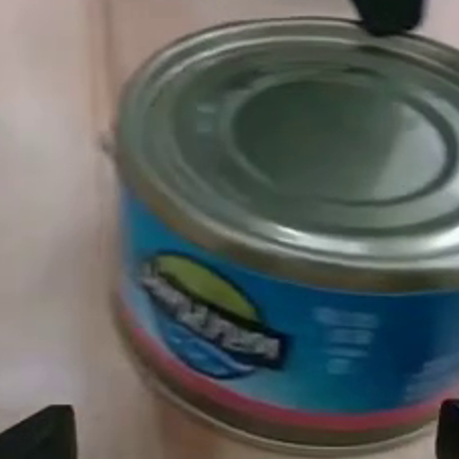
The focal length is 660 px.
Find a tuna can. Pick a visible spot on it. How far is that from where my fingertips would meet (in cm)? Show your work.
Where the fingertips would meet: at (274, 439), depth ≈ 10.9 cm
Tuna can: at (341, 160), depth ≈ 10.8 cm
Forward = object depth − fingertip depth = 10.8 − 10.9 = -0.1 cm
Right of the fingertips ≈ 1.1 cm
Down from the fingertips ≈ -4.6 cm
Straight-line distance = √(forward² + right² + down²) = √((-0.1)² + 1.1² + (-4.6)²) = 4.7 cm
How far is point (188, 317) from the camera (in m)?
0.11
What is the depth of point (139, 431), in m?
0.12
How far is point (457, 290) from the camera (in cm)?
9.6
